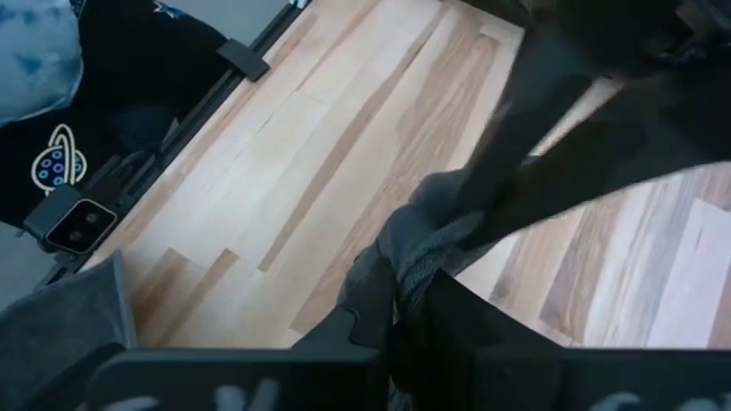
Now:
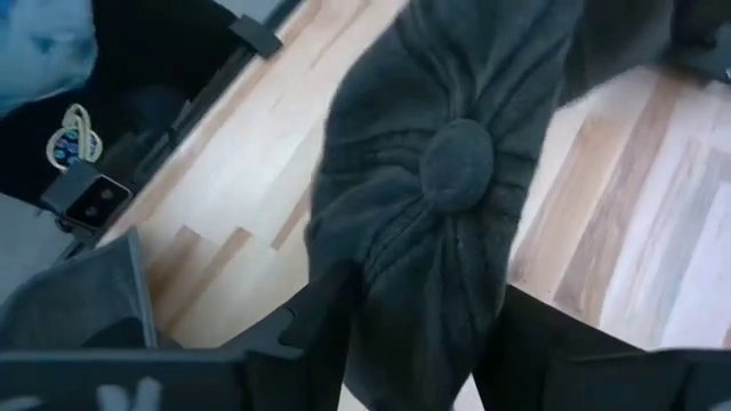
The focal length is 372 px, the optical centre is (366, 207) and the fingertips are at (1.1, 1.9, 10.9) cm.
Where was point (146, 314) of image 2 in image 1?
[130, 339]
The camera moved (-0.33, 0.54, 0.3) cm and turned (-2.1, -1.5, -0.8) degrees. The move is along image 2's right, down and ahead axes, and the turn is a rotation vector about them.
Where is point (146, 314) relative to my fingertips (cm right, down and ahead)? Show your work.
In image 1: (130, 339)
Lens distortion: small
Without the rotation = (130, 339) rotated by (2.1, 1.5, 0.8) degrees = (144, 319)
Disparity in y = 319 - 314 = 5 px, too small to triangulate
Estimated depth ≈ 23.7 cm
Right of the camera = (x - centre x) · depth / focal length = (146 - 366) · 23.7 / 372 = -14.0 cm
Down from the camera = (y - centre y) · depth / focal length = (314 - 207) · 23.7 / 372 = 6.8 cm
Offset = (right, down, depth) - fingertips = (-14.0, 6.8, 23.7) - (1.1, 1.9, 10.9) = (-15.1, 4.9, 12.8) cm
Is that point where the fingertips would close? no
